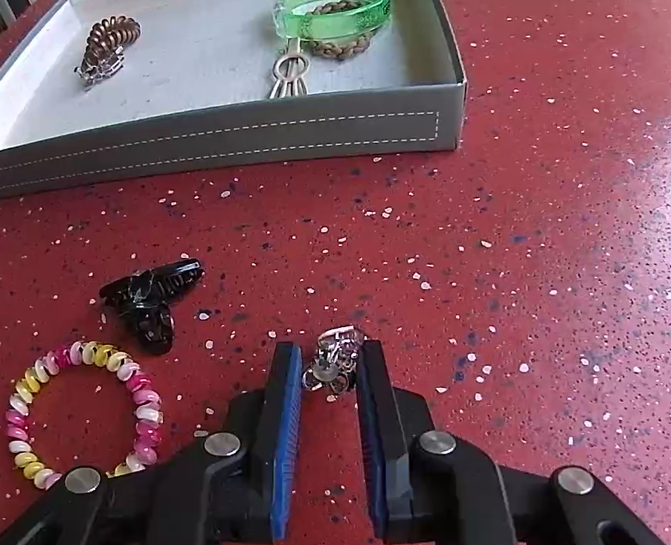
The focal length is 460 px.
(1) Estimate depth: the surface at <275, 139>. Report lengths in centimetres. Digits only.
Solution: 18.4
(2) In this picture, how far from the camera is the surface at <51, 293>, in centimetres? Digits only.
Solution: 17.7
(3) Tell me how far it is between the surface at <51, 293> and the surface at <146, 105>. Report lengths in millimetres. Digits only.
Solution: 117
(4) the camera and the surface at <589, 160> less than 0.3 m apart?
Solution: yes
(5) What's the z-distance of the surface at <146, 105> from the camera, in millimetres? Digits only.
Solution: 228
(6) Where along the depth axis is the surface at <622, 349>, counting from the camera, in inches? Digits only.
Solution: 5.4
